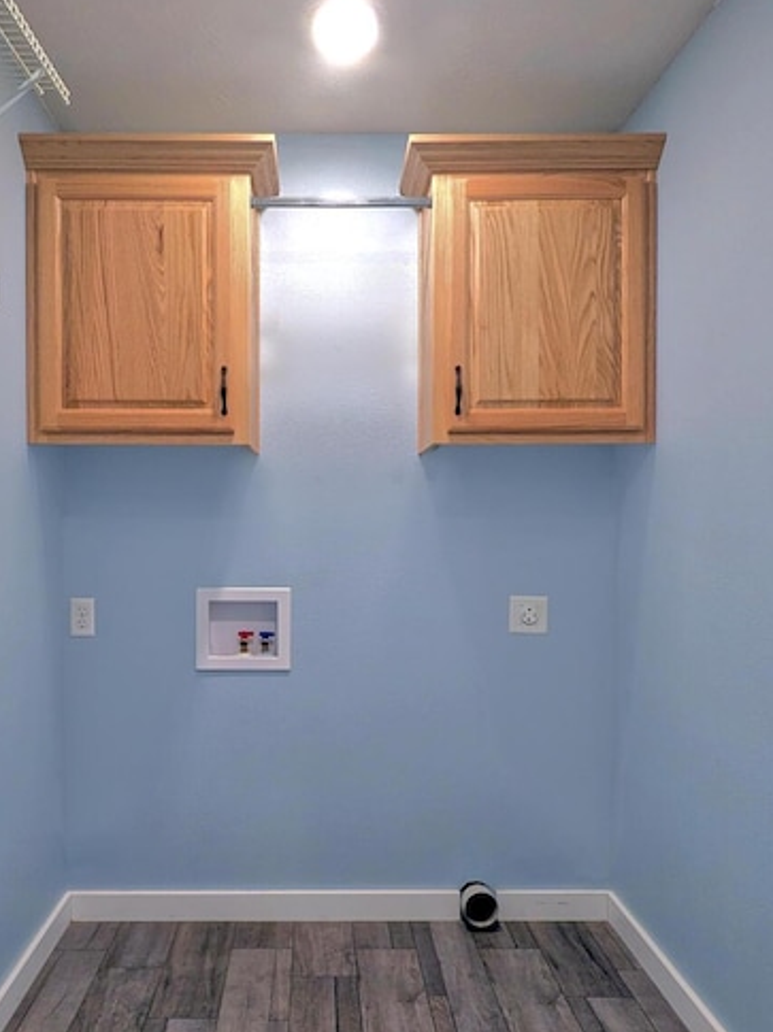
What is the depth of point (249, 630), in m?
2.725
